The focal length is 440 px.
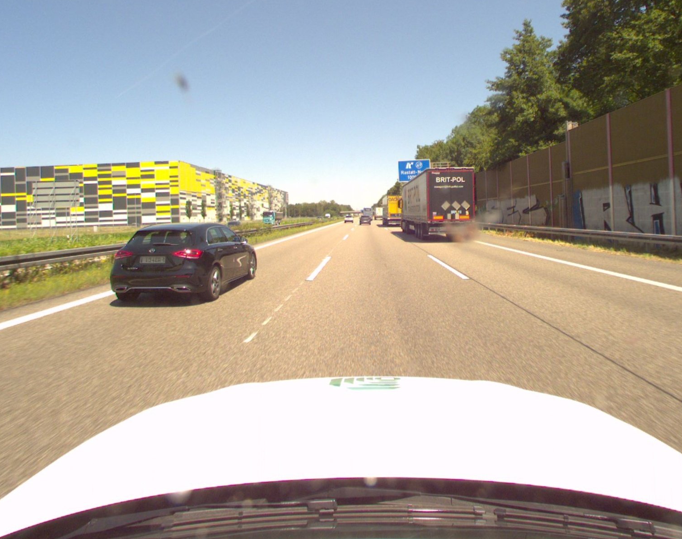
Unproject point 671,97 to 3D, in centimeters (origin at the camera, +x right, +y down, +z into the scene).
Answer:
(1220, -622, 1494)

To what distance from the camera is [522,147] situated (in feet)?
118

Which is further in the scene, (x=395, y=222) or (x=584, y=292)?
(x=395, y=222)

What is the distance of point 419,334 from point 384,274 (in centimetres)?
574

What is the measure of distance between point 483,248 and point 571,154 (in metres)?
9.16

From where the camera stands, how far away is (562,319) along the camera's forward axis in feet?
20.5

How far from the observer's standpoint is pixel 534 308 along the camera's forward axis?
275 inches

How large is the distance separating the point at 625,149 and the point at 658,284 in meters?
12.3

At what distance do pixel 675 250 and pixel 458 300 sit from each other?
1294 centimetres

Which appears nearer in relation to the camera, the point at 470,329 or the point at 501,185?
the point at 470,329

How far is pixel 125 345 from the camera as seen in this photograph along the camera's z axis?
218 inches

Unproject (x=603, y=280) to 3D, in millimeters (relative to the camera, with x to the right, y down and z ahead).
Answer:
(5800, 220, 9520)

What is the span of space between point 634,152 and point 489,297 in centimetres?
1459

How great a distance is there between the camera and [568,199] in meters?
23.2

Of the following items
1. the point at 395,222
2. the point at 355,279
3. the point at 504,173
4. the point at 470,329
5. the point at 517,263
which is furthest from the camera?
the point at 395,222

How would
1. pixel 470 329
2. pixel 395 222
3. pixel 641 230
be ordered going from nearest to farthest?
1. pixel 470 329
2. pixel 641 230
3. pixel 395 222

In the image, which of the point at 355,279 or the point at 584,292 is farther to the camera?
the point at 355,279

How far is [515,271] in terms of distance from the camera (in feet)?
37.1

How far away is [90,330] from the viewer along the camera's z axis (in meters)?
6.12

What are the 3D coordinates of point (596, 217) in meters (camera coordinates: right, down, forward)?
(12.72, -2.57, 21.05)

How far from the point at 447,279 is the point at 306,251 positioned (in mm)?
9858

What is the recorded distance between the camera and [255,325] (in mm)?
6320

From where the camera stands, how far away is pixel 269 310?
740 centimetres
